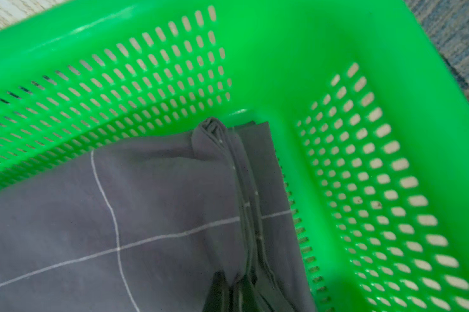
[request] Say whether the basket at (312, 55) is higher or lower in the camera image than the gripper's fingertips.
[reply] The basket at (312, 55) is higher in the camera image.
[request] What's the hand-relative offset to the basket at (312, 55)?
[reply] Go 4.4cm right, 8.6cm up and 6.5cm forward.
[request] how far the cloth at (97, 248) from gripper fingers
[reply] The fingertips are 7.5cm from the cloth at (97, 248).
